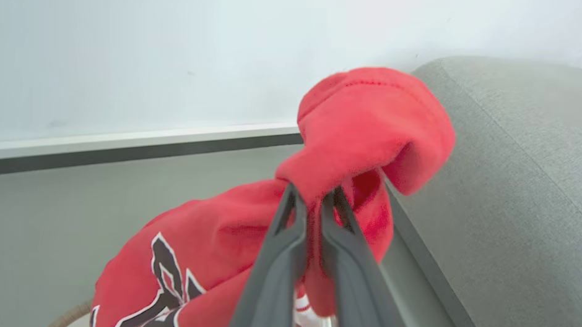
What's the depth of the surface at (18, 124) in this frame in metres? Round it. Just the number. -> 0.46
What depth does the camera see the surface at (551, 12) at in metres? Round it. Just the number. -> 0.70
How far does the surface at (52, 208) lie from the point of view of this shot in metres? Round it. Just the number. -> 0.50
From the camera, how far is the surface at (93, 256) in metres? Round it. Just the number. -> 0.47
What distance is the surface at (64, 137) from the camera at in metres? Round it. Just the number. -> 0.51
